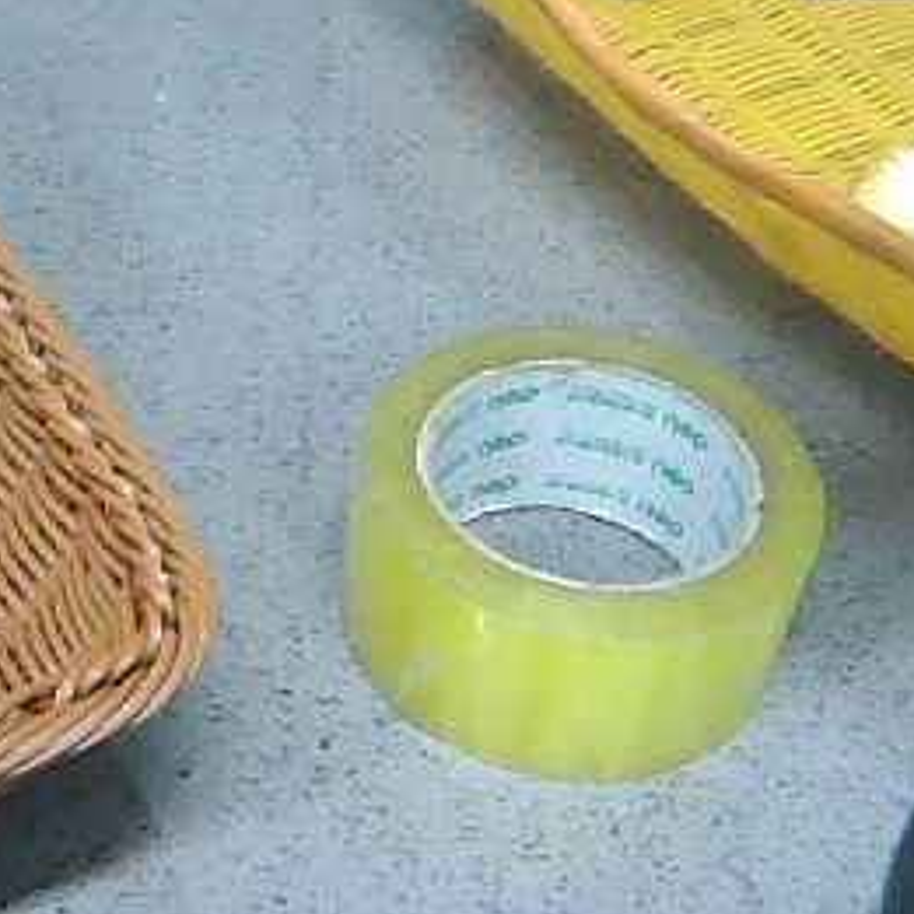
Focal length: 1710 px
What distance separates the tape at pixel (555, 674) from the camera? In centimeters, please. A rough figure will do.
approx. 37 centimeters
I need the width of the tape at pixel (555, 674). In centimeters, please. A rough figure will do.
approx. 10 centimeters
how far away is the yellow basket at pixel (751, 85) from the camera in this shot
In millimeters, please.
approx. 614 millimeters
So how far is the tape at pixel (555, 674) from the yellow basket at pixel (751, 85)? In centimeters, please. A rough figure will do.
approx. 33 centimeters
